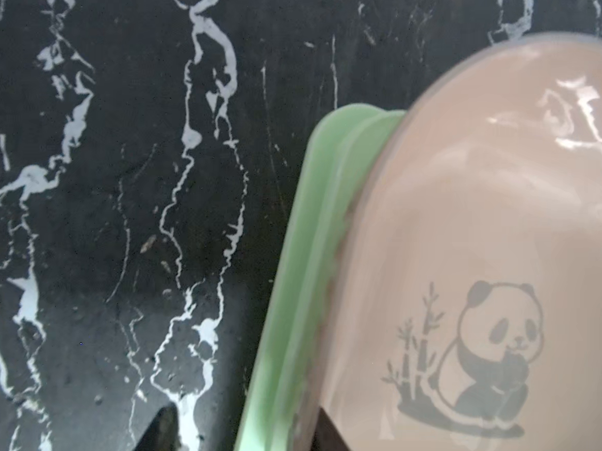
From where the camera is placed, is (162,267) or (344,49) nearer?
(162,267)

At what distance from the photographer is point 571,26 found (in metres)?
0.181

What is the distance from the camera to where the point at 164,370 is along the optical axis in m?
0.126

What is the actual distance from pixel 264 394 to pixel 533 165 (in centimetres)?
13.0

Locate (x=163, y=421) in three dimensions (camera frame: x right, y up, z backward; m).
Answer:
(-0.035, -0.046, -0.081)

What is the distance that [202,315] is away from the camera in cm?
13.0

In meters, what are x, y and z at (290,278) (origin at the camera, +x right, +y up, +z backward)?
(-0.005, -0.020, -0.139)

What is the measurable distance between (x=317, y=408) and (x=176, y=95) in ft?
0.352

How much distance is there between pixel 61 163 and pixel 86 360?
0.068 meters

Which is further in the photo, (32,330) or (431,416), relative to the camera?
(431,416)

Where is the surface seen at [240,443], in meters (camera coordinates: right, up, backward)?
(-0.025, -0.081, -0.134)

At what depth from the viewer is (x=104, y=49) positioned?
0.370 ft

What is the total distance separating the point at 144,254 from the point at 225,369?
5.3 centimetres

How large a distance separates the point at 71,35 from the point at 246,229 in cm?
8.8

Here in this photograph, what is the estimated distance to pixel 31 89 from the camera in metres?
0.105

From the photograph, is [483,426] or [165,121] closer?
[165,121]

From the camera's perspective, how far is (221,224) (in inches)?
5.14

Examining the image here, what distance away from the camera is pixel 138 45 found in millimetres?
117

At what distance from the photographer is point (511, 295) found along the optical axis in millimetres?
150

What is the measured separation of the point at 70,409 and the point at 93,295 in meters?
0.041

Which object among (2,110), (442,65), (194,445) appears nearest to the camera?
(2,110)

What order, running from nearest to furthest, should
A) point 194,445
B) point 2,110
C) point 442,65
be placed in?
point 2,110, point 194,445, point 442,65

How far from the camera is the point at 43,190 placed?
0.355 ft
